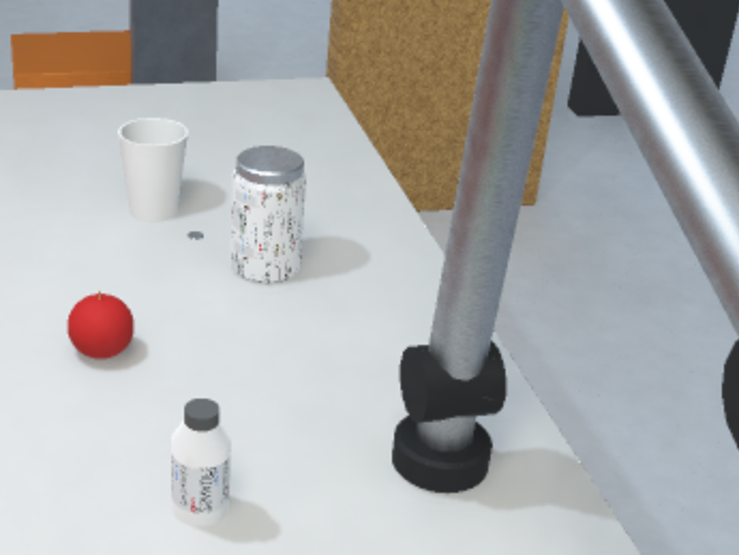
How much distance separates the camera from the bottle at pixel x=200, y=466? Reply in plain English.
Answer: The z-distance from the camera to the bottle at pixel x=200, y=466 is 1.0 m.
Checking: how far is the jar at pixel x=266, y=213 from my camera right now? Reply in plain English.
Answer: The jar at pixel x=266, y=213 lies at roughly 1.4 m from the camera.
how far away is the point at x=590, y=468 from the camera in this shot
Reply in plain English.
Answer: Seen from the camera, the point at x=590, y=468 lies at a depth of 2.4 m.
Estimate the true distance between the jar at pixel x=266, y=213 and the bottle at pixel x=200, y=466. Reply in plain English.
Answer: The 3D distance between the jar at pixel x=266, y=213 and the bottle at pixel x=200, y=466 comes to 0.4 m.
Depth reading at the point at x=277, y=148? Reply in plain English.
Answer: The point at x=277, y=148 has a depth from the camera of 1.4 m.
